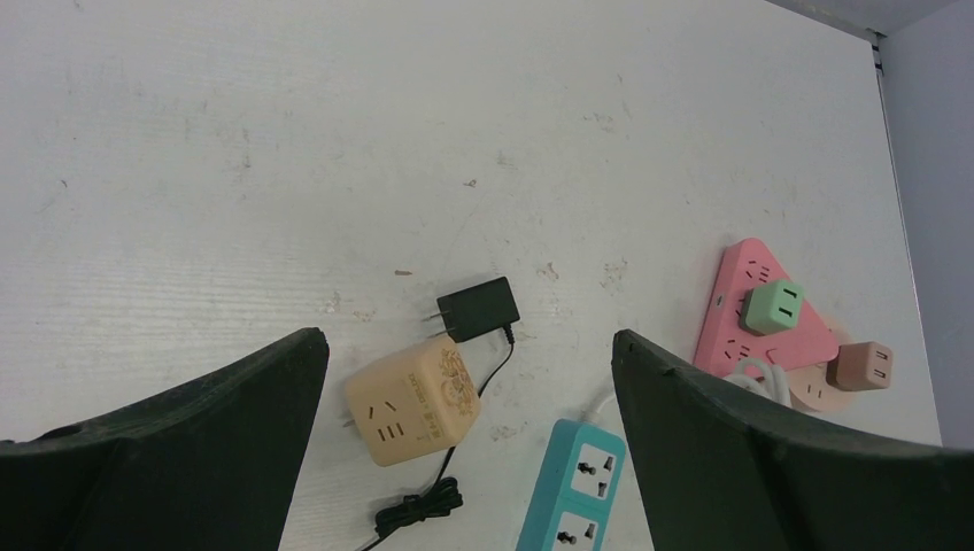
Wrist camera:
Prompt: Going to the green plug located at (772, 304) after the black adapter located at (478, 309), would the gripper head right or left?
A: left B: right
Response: B

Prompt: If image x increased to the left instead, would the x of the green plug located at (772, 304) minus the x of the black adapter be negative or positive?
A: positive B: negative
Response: B

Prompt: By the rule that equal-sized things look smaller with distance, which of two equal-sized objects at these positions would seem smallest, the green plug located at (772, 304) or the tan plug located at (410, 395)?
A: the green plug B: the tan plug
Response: A

